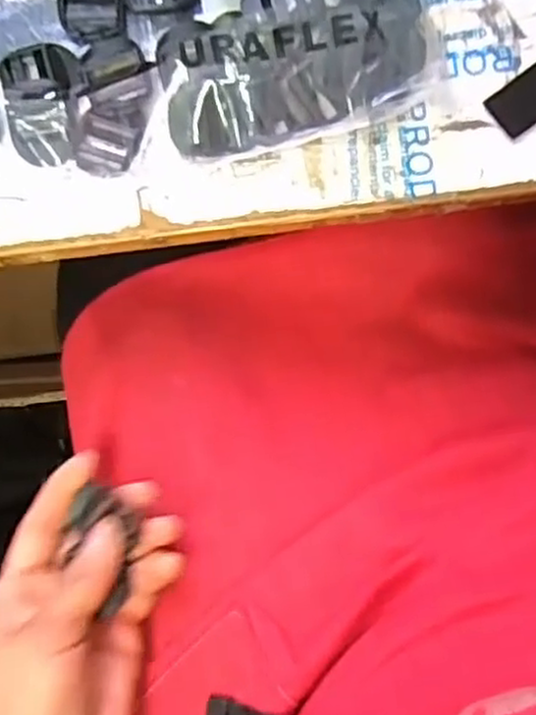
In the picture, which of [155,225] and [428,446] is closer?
[155,225]

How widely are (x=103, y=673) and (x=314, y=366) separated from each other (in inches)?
7.76

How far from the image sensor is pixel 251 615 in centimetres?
35.8

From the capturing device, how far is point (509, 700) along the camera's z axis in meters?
0.220

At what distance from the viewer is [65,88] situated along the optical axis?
36.2 cm

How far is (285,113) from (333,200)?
4.7 cm

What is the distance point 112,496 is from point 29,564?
0.050m

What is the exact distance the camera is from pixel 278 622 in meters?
0.352

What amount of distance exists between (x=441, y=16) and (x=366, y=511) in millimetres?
249

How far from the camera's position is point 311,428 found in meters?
0.419

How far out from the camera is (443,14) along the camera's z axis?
35.8 cm

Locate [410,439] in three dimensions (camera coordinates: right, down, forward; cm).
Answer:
(8.1, 4.6, 41.7)

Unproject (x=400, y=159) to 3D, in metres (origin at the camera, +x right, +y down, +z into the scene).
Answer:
(0.064, -0.096, 0.355)

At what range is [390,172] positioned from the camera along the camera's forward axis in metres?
0.355

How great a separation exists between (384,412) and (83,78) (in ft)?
0.784

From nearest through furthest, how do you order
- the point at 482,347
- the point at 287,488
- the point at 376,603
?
the point at 376,603, the point at 287,488, the point at 482,347

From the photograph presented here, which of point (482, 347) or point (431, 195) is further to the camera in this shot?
point (482, 347)

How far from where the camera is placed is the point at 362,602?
346 mm

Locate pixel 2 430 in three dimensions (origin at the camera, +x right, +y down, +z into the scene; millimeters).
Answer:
(-347, 95, 995)

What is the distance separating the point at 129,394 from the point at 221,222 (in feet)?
0.380

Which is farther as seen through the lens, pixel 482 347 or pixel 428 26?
pixel 482 347

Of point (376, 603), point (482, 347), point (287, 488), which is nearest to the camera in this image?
point (376, 603)

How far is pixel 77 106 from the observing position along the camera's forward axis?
362mm
